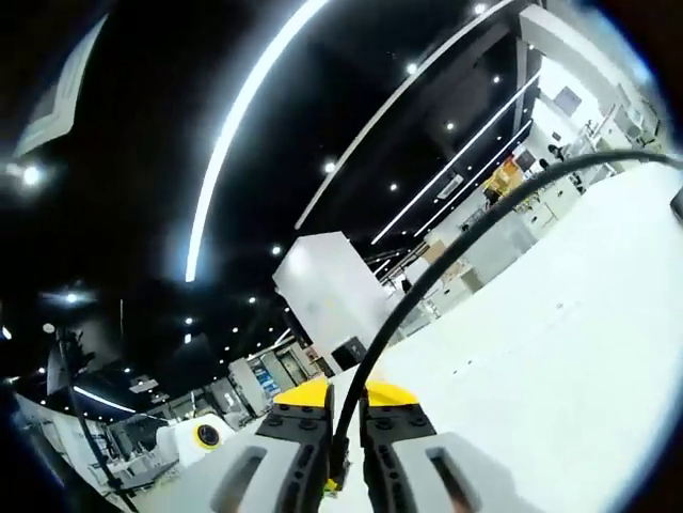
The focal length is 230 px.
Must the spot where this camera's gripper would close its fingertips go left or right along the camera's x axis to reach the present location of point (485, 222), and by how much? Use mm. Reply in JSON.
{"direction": "right", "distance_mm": 50}

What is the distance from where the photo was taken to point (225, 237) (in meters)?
2.88

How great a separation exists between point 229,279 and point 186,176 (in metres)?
2.23

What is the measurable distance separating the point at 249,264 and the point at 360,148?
2641 millimetres

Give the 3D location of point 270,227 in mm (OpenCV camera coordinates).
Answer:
(-1156, -704, 3312)

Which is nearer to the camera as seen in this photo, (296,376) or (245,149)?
(245,149)

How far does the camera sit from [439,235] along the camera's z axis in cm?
505.0

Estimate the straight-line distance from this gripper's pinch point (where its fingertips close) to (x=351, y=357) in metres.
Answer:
2.72

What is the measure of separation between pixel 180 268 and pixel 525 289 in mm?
3641

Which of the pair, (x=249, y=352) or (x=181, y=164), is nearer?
(x=181, y=164)

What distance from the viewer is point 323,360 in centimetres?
364.8

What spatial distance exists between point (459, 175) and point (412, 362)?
5.45 m

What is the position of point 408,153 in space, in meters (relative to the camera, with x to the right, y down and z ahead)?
(1.144, -2.166, 3.577)

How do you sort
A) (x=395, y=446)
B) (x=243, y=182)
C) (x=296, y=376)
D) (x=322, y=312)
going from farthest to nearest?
(x=296, y=376) → (x=322, y=312) → (x=243, y=182) → (x=395, y=446)

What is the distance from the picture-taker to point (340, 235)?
4.03 metres

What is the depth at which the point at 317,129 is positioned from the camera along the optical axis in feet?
7.57

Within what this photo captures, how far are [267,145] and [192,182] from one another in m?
0.92

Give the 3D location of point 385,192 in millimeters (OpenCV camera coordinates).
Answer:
(824, -1618, 4333)

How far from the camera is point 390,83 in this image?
2.07 metres

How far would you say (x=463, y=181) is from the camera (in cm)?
475.5

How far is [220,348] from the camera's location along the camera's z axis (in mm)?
4836

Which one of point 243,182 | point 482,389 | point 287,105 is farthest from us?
point 243,182

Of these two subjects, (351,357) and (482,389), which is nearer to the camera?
(482,389)

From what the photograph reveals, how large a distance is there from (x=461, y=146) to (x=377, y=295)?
4.05 m

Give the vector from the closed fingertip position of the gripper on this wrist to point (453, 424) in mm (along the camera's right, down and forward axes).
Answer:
(132, 147, 97)

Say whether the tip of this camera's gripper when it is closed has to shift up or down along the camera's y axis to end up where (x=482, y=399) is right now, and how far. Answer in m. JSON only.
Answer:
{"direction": "down", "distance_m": 0.117}

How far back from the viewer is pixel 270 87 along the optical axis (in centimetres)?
149.6
